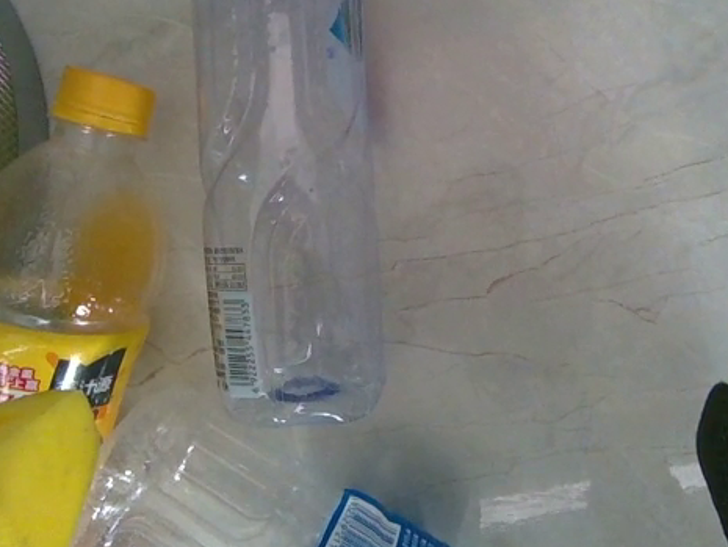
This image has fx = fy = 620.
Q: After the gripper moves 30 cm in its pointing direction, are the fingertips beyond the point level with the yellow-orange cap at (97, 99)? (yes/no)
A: Yes
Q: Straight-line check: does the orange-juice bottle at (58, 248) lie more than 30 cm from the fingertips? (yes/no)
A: No
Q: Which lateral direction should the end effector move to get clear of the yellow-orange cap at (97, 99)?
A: right
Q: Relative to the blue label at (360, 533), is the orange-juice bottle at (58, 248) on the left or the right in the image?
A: left
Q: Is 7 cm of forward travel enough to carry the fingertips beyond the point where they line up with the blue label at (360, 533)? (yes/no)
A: Yes
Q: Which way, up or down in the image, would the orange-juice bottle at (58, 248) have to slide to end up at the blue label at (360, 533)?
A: down
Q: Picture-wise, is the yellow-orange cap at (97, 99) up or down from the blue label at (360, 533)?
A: up
